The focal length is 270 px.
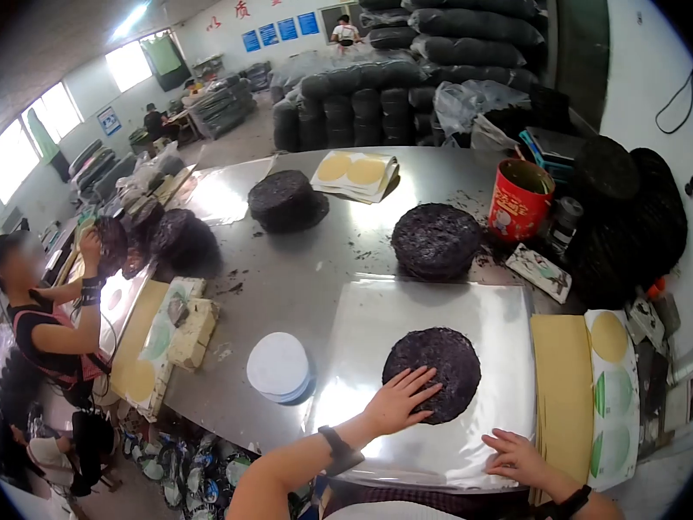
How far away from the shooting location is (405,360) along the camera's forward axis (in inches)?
20.17

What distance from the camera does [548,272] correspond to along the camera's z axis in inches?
21.49

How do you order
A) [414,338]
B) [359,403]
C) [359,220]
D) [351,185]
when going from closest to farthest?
[359,403] < [414,338] < [359,220] < [351,185]

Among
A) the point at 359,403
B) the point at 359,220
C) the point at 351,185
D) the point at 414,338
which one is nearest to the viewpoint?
the point at 359,403

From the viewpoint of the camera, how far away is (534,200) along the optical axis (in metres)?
0.536

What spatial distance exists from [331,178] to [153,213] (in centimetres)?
85.8

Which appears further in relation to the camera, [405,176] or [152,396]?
[405,176]

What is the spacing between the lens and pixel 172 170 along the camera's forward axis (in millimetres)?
1435

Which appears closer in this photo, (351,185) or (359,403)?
(359,403)

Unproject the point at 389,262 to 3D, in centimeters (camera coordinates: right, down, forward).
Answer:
(11.3, 0.7, 69.6)

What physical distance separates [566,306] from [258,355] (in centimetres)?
75.6

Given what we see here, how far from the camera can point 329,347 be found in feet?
1.853

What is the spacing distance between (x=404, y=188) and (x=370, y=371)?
2.202 feet

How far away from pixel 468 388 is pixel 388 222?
52.4 centimetres

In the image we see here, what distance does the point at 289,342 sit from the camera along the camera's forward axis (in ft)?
1.858

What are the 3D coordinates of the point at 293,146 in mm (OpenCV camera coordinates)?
(-418, -898, 1937)

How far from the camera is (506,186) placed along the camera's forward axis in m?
0.565

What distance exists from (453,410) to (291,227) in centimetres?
68.0

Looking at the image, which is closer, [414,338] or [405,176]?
[414,338]

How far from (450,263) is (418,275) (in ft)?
0.287

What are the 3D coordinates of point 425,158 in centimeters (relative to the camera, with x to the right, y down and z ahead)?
(32.4, -41.6, 100.2)

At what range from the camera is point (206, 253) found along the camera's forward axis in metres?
0.859

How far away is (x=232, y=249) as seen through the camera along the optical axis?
2.780ft
